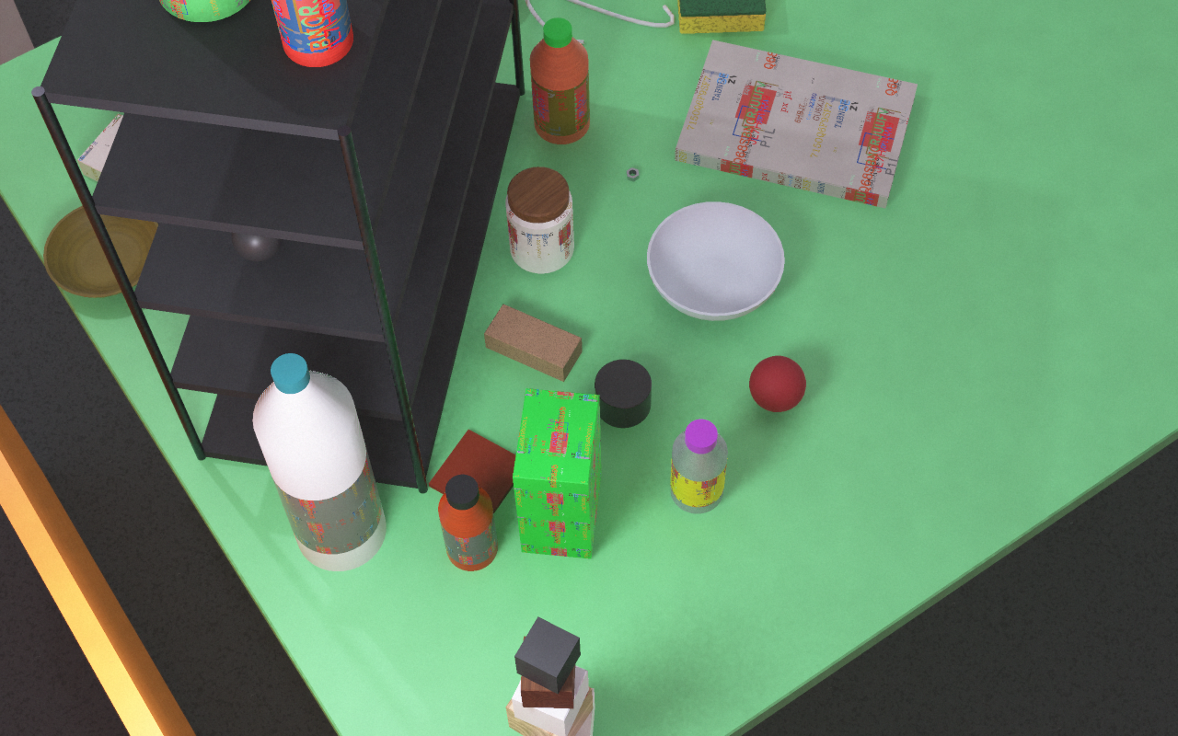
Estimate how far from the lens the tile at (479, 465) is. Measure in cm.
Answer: 174
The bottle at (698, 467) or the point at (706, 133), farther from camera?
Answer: point at (706, 133)
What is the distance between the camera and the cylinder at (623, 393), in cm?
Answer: 174
